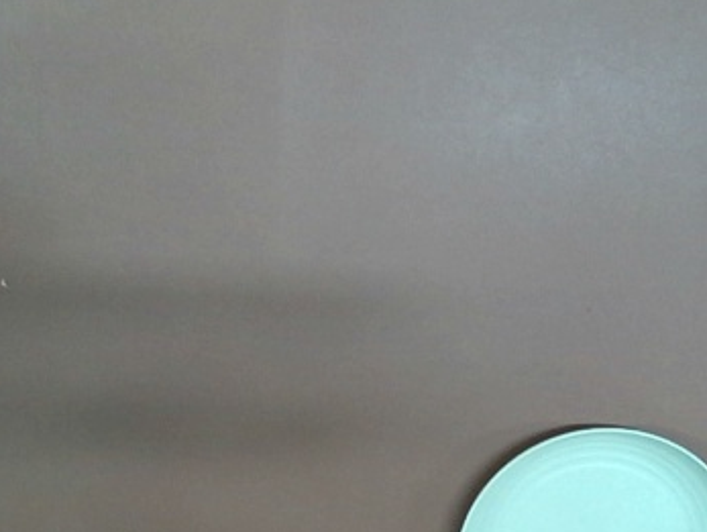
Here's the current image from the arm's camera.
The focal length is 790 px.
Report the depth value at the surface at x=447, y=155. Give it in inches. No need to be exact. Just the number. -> 23
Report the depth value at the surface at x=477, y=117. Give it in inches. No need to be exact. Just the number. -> 22
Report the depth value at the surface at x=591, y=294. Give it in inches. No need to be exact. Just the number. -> 23
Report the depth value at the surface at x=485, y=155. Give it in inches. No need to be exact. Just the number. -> 23
